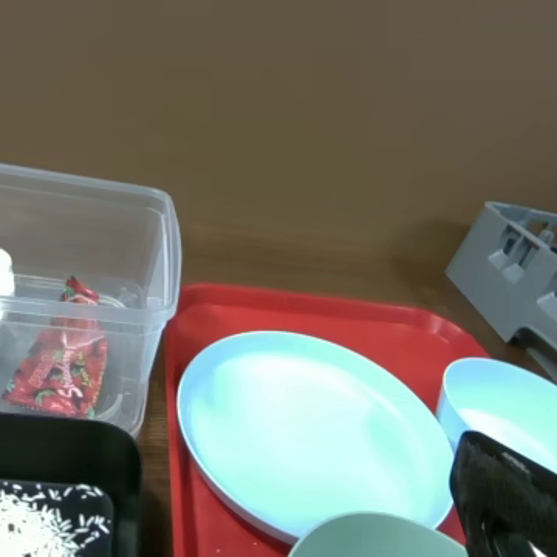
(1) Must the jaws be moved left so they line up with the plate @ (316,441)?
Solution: Nope.
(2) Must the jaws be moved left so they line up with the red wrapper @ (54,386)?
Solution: Yep.
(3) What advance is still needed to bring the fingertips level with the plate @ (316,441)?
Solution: 18.7 centimeters.
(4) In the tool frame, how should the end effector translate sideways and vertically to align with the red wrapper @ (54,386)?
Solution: Left 10.0 centimeters, down 12.9 centimeters.
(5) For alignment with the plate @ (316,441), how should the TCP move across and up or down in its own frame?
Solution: Right 7.0 centimeters, down 17.6 centimeters.
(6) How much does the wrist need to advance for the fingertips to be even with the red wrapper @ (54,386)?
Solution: 18.5 centimeters.
